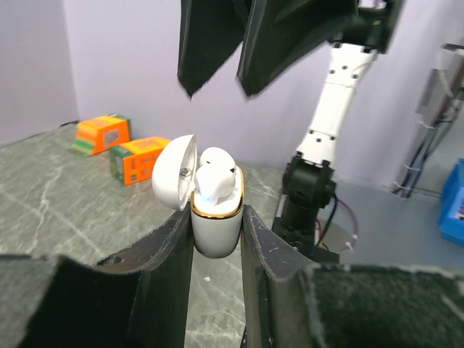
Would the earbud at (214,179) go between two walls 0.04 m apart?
yes

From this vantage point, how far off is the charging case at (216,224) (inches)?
approximately 4 in

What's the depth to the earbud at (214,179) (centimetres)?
approximately 12 cm

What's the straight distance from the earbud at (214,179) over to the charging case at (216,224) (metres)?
approximately 0.02 m

